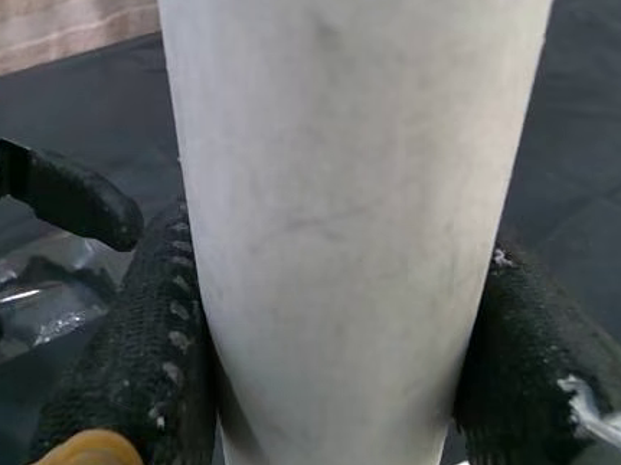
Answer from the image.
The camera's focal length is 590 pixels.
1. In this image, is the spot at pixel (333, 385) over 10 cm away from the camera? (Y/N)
N
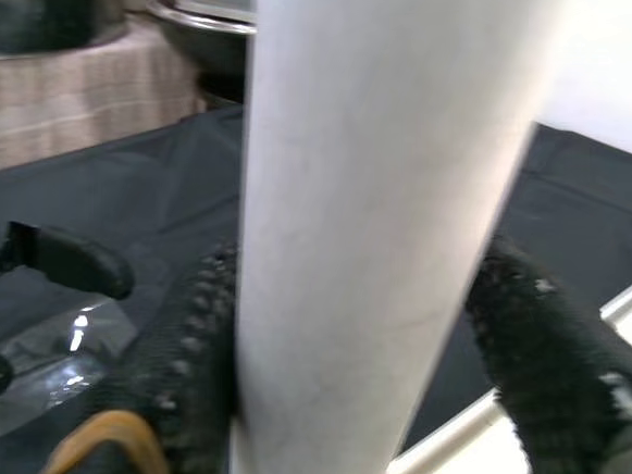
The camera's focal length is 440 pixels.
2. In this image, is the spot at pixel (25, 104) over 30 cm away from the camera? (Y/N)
Y
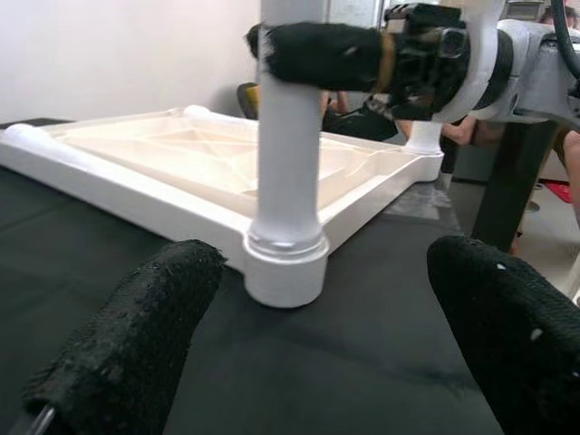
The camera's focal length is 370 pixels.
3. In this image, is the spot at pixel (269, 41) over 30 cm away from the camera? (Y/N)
N
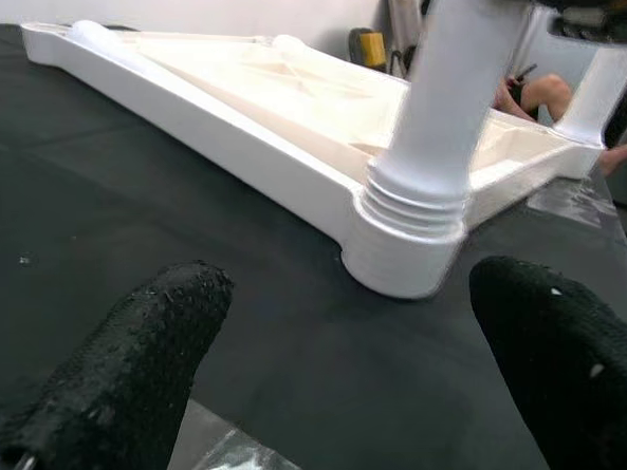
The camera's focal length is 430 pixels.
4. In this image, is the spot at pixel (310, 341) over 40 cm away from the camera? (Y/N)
N
